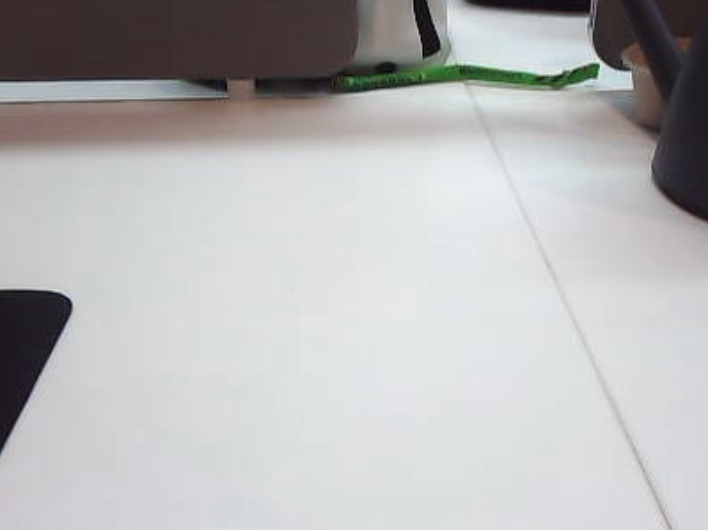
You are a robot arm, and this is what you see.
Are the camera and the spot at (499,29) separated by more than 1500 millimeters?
No

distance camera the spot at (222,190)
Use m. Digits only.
0.546

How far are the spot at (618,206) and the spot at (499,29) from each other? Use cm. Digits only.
45.2

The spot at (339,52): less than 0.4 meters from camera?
No

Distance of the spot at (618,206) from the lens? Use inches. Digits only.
20.2

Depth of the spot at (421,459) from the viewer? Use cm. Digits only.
32.1

